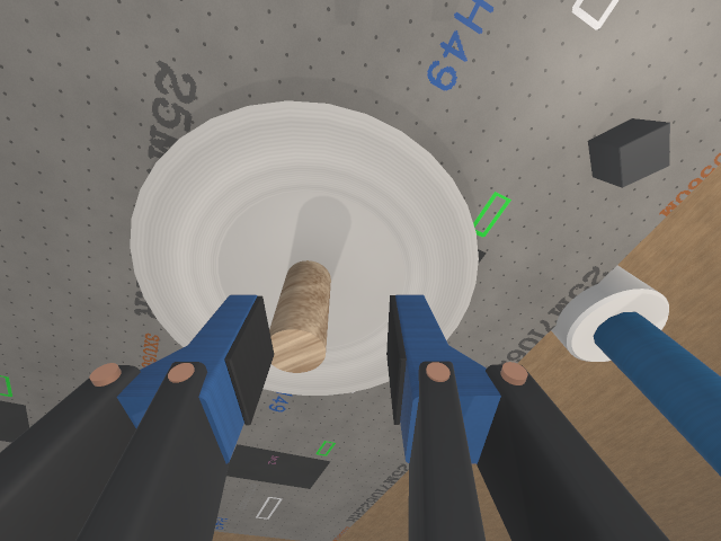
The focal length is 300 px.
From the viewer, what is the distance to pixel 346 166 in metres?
0.20

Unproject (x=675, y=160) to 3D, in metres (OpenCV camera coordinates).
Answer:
(0.228, -0.080, 0.217)

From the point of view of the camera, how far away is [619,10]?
0.559 ft

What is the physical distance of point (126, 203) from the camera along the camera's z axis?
21.5 centimetres

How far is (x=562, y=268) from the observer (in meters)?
0.26

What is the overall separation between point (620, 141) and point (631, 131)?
12 mm

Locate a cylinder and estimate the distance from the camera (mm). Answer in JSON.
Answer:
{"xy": [302, 318], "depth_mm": 182}

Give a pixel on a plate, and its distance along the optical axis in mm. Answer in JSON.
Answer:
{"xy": [296, 210], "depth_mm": 219}

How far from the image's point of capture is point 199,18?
0.16 meters

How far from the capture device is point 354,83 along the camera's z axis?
18.3 cm

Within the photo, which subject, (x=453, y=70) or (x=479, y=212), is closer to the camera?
(x=453, y=70)

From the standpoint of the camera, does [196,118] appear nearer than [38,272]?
Yes

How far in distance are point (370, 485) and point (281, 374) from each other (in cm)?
28.7

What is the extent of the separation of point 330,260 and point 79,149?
18.1cm

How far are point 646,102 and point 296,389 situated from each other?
0.36 meters

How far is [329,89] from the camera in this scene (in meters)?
0.18

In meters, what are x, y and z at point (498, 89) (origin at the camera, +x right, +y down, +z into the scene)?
(0.087, -0.114, 0.188)

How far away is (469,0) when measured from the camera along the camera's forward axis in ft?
0.54

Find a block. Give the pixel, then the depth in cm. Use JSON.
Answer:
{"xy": [630, 151], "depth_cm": 18.4}

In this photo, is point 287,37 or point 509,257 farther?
point 509,257
